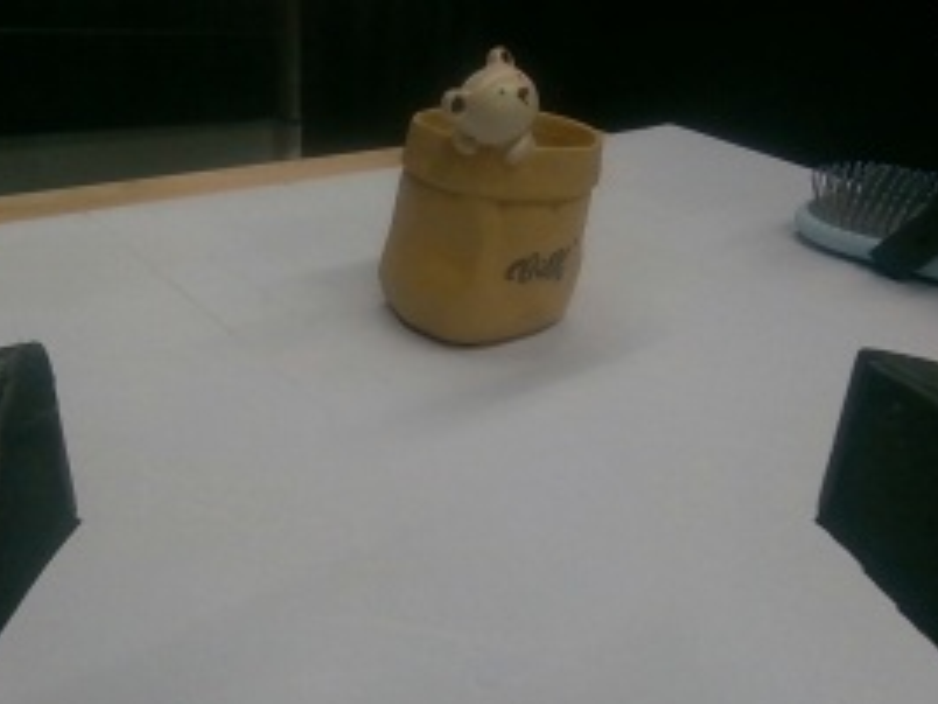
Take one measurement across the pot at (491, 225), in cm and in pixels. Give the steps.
Real size: about 7.3 cm
Edges: (463, 346), (503, 154)
Size in the image = sqrt((503 - 463)^2 + (346 - 154)^2) = 196 px
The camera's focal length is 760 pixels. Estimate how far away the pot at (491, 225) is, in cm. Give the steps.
Depth = focal length * real size / size in the image = 760 * 7.3 / 196 = 28.3 cm
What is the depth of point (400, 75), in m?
2.120
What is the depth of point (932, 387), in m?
0.079
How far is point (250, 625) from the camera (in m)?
0.180
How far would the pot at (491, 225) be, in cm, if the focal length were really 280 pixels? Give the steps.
Depth = focal length * real size / size in the image = 280 * 7.3 / 196 = 10.4 cm
